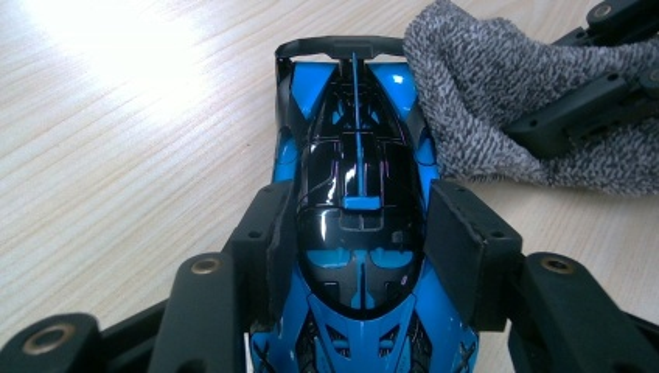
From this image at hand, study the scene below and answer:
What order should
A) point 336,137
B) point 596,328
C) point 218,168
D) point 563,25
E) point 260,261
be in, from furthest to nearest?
1. point 563,25
2. point 218,168
3. point 336,137
4. point 260,261
5. point 596,328

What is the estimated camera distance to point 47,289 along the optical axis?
123 millimetres

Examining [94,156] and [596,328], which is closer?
[596,328]

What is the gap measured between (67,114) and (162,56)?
2.29 inches

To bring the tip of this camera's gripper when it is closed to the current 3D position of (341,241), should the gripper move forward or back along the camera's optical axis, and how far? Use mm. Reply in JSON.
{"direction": "back", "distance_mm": 21}

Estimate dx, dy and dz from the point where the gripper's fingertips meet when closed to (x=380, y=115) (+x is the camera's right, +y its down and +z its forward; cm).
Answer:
(0.7, -3.2, 0.1)

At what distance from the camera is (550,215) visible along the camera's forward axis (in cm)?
14.5

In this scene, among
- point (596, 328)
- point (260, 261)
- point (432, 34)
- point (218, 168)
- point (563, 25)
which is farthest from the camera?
point (563, 25)

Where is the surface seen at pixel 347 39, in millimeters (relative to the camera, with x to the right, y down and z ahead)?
(8, -65, 148)

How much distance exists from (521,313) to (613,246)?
0.11 m

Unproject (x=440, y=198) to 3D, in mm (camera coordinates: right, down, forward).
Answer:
(28, 3, 85)

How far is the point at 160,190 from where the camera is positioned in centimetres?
14.7

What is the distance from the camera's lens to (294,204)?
96mm

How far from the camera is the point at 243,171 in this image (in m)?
0.15

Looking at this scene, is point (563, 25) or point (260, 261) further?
point (563, 25)

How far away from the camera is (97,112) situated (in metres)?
0.17

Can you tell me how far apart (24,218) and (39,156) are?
0.108ft

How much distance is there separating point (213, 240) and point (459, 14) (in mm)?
133

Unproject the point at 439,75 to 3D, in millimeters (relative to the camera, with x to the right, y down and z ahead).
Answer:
(42, -43, 130)

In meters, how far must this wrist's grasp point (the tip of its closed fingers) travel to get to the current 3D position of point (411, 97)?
0.05

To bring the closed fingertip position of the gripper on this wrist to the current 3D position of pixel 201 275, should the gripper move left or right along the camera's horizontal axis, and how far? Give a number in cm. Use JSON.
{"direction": "left", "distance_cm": 3.4}

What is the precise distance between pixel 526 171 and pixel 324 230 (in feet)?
0.30

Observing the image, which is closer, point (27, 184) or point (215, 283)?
point (215, 283)

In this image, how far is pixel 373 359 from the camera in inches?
3.22

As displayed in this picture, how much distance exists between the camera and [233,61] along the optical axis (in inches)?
7.62

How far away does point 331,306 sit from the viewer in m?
0.09
